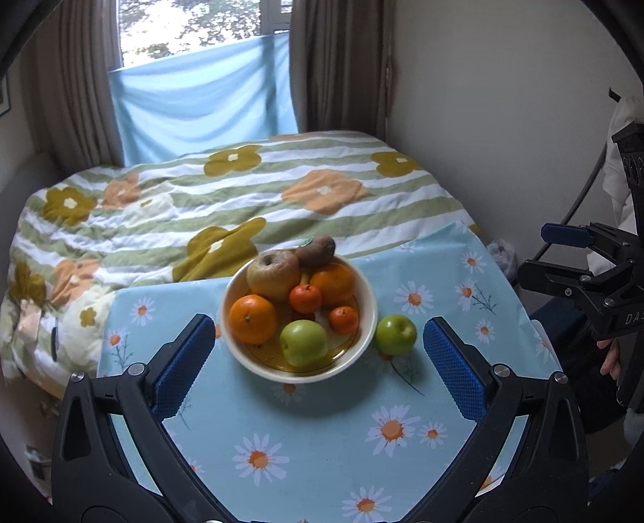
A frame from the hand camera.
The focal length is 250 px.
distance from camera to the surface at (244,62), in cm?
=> Depth: 106.8 centimetres.
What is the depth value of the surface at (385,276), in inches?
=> I'd say 14.7 inches.
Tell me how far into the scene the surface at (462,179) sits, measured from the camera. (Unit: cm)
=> I'd estimate 91.9 centimetres.
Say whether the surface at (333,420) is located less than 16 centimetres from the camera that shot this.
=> no
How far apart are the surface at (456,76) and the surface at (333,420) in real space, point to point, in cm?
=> Somewhere around 116.4 centimetres.
